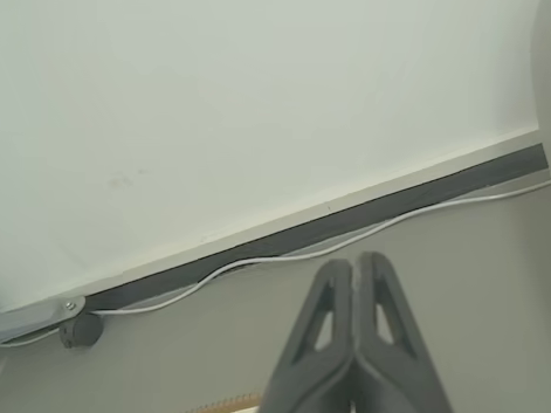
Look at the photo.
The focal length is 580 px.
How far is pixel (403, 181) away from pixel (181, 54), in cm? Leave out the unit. 34.6
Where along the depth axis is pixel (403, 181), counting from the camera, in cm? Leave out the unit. 82.5
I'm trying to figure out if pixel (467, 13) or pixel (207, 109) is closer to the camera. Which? pixel (467, 13)
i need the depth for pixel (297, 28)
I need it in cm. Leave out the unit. 69.9
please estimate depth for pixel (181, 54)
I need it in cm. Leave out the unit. 73.3
